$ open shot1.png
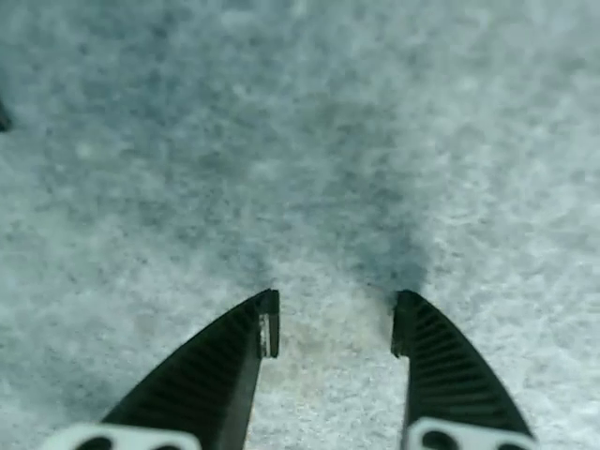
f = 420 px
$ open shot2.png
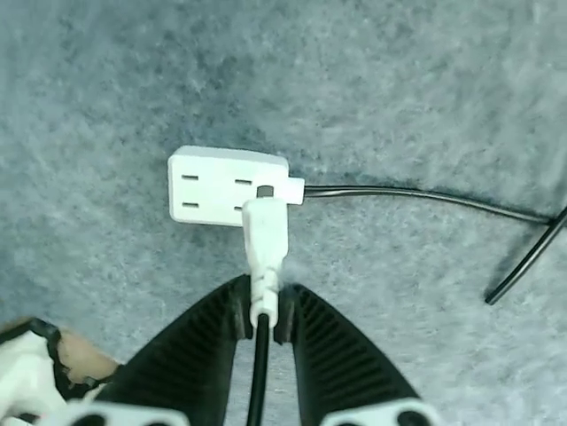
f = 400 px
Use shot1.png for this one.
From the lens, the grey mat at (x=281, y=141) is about 9.1 centimeters away.
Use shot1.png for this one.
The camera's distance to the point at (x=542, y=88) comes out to 7.8 centimeters.
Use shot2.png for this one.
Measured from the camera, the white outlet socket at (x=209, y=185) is 16.3 centimeters away.
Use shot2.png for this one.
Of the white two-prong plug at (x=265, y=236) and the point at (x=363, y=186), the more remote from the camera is the point at (x=363, y=186).
